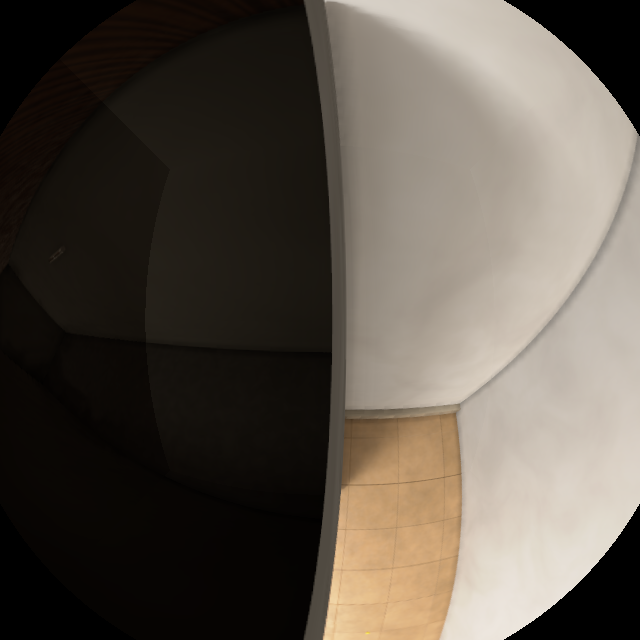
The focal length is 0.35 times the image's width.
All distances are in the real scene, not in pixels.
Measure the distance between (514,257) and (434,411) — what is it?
132.7cm

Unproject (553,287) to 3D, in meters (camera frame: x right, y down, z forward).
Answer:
(0.803, -0.112, 0.454)

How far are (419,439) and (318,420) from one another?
115.9 centimetres

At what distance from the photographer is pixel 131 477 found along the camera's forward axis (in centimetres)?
34.5

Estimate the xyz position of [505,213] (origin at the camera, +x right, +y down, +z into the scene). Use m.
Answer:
(0.418, -0.240, 0.336)

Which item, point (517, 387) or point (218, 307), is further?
point (517, 387)

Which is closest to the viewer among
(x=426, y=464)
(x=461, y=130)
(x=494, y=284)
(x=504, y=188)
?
(x=461, y=130)

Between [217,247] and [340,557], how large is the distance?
72.71 inches

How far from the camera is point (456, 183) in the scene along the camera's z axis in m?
0.320

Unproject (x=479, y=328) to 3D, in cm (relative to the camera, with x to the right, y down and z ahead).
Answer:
(58.1, 3.1, 66.5)

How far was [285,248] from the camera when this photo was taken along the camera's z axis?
18.48 inches

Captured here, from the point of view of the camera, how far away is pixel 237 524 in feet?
1.044

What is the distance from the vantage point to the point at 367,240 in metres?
0.459

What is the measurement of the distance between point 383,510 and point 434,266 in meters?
1.543

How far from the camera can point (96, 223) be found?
37.4 centimetres

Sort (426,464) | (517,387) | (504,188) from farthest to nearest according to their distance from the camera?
(426,464)
(517,387)
(504,188)

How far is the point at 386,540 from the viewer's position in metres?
0.918

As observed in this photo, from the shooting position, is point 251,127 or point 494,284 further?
point 494,284

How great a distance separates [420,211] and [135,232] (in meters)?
0.703

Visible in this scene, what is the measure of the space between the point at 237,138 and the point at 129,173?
0.945 feet

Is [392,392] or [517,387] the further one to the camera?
[392,392]

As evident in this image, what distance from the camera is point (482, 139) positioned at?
9.13 inches

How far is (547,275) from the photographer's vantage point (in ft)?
1.403
